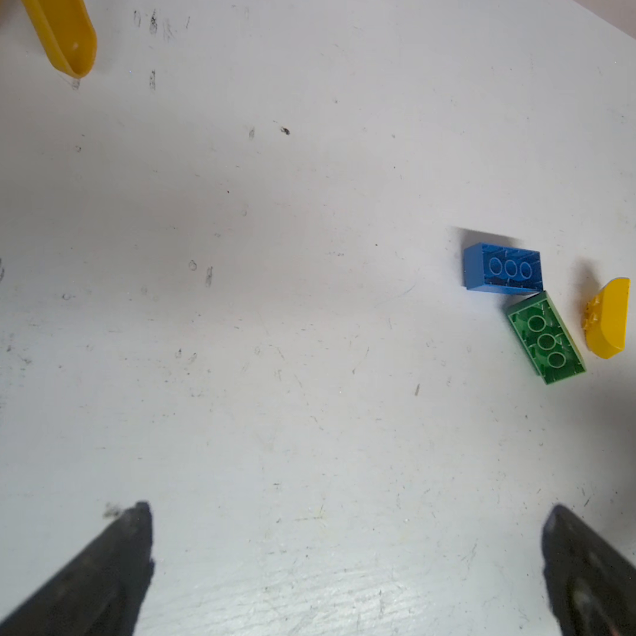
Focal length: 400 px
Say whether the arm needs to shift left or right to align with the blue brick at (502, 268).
right
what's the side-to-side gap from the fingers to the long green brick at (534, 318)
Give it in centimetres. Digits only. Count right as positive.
+15.3
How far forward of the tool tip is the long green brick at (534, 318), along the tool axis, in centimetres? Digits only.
21.7
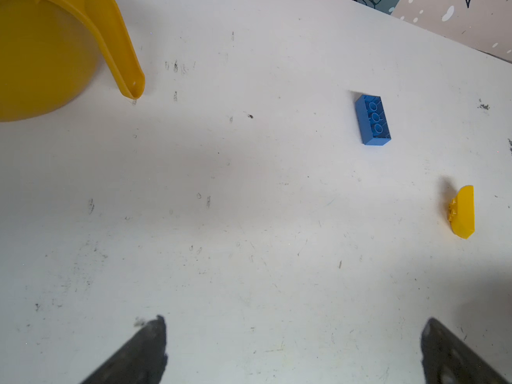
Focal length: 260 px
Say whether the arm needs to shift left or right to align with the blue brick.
right
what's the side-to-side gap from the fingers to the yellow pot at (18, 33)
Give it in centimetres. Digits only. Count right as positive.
-17.4
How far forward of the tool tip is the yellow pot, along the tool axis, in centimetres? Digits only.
12.6
